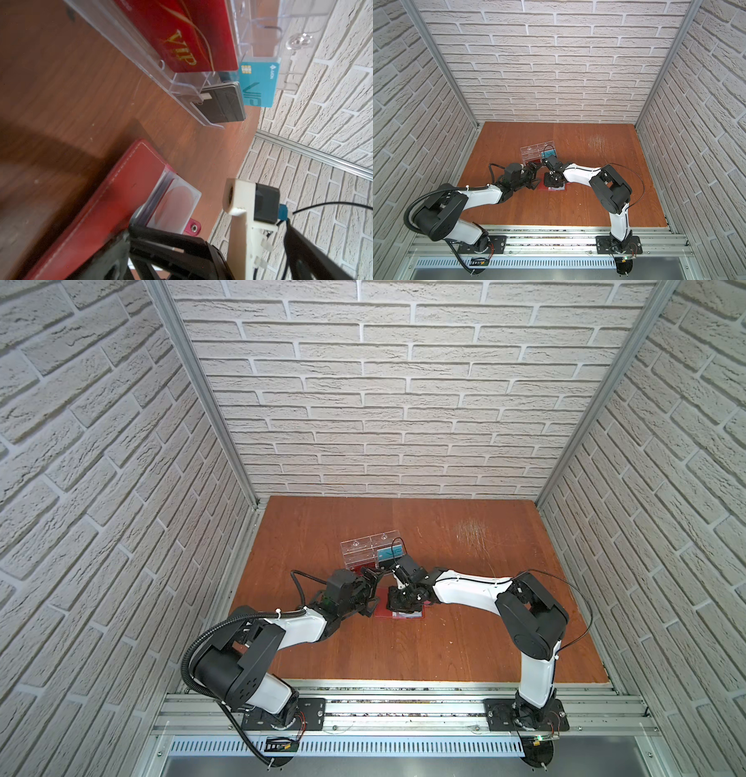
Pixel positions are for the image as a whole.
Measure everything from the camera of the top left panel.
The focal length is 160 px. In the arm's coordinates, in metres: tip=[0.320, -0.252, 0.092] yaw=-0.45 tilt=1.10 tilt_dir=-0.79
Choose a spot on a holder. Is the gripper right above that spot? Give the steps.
Holder: pixel (123, 189)
Going straight down, the gripper lands at: (126, 187)
Offset right in the picture ≈ -0.003 m
Offset up in the picture ≈ 0.001 m
Picture right, in the arm's axes = (cos(yaw), sin(yaw)) = (cos(-0.45), sin(-0.45)) = (0.900, -0.435)
Picture up, in the arm's axes = (-sin(yaw), cos(yaw)) = (0.435, 0.900)
Move = offset right * picture right + offset up * picture up = -0.003 * (0.900, -0.435) + 0.001 * (0.435, 0.900) = (-0.002, 0.002) m
Target = tip + move = (0.320, -0.252) + (-0.002, 0.002) = (0.318, -0.250) m
Length of the move = sqrt((-0.002)^2 + 0.002^2) = 0.003 m
Lined up (within 0.02 m)? 0.003 < 0.02, so yes
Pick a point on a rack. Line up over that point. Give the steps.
Rack: pixel (181, 89)
Going straight down, the gripper lands at: (126, 187)
Offset right in the picture ≈ 0.069 m
Offset up in the picture ≈ 0.042 m
Picture right, in the arm's axes = (cos(yaw), sin(yaw)) = (cos(-0.45), sin(-0.45)) = (0.900, -0.435)
Picture up, in the arm's axes = (-sin(yaw), cos(yaw)) = (0.435, 0.900)
Move = offset right * picture right + offset up * picture up = 0.069 * (0.900, -0.435) + 0.042 * (0.435, 0.900) = (0.080, 0.008) m
Target = tip + move = (0.320, -0.252) + (0.080, 0.008) = (0.400, -0.244) m
Length of the move = sqrt(0.080^2 + 0.008^2) = 0.080 m
Lined up already (within 0.02 m)? 0.080 >= 0.02, so no
